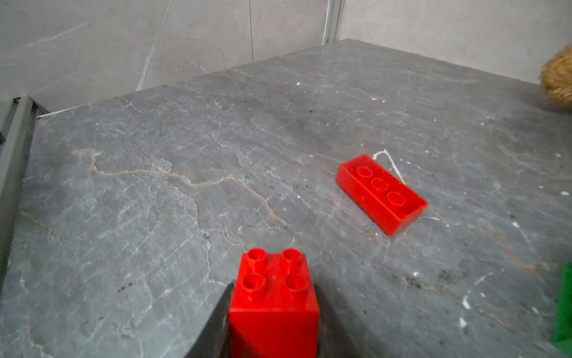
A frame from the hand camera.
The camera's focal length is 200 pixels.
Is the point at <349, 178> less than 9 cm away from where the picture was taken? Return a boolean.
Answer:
False
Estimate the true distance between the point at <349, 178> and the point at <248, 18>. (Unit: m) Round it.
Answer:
Around 0.48 m.
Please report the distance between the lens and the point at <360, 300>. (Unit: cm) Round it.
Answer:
Around 13 cm.
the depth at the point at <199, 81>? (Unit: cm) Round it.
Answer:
Around 37 cm.
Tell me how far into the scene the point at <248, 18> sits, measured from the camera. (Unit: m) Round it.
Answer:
Around 0.47 m.
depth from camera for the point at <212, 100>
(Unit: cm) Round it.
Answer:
Around 32 cm.
